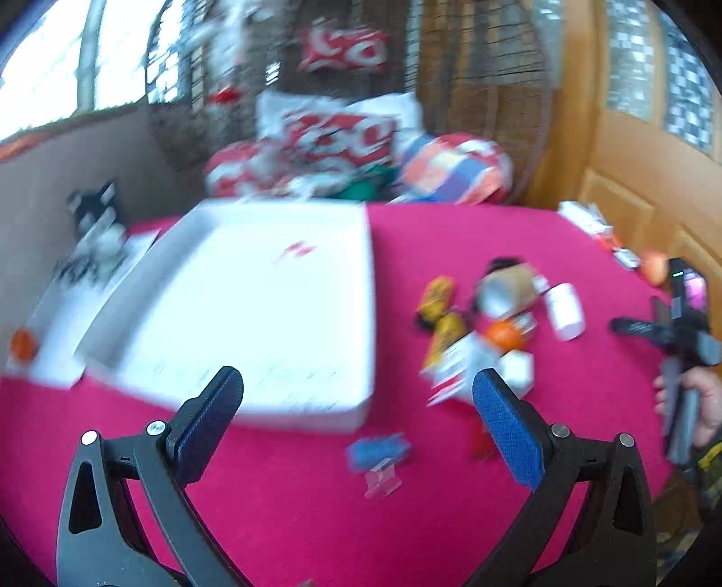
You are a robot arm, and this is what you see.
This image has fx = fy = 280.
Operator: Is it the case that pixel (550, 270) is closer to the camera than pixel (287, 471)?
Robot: No
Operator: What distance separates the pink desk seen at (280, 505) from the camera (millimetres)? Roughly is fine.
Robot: 128 mm
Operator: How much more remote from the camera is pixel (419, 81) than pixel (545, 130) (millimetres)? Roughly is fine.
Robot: 321 mm
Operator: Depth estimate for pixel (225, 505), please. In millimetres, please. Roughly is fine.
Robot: 120 mm
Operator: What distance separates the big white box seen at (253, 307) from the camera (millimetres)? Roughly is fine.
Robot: 257 mm
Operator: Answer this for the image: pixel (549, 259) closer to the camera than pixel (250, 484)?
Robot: No
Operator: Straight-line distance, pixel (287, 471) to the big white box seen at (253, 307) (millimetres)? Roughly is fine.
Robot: 159 mm
